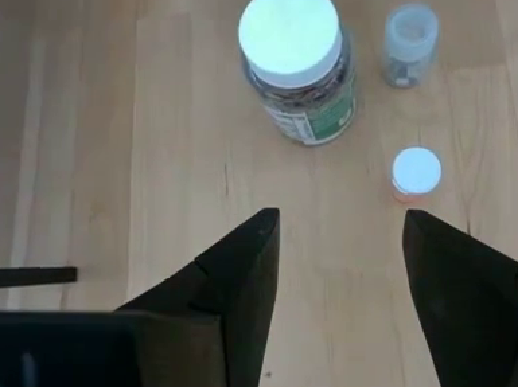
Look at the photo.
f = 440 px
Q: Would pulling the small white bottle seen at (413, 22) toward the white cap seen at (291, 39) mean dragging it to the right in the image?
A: no
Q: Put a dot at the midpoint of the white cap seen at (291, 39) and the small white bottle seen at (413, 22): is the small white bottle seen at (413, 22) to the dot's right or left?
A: right
